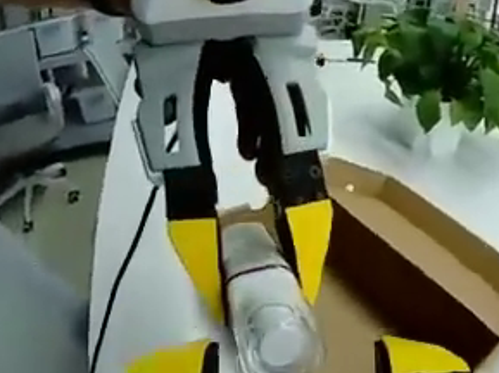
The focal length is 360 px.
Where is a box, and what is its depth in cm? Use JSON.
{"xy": [432, 294], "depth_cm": 32.3}
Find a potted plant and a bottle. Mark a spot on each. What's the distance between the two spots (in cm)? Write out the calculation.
Potted plant: pixel (449, 78), depth ≈ 58.6 cm
Bottle: pixel (265, 311), depth ≈ 11.9 cm
Gap in the image plane ≈ 36.5 cm
Depth gap = 58.6 - 11.9 = 46.7 cm
Total distance = √(gap in the image plane² + depth gap²) = √(36.5² + 46.7²) = 59.3 cm
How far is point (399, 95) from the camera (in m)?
0.680
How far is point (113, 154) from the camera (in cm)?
69.0
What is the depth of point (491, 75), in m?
0.541
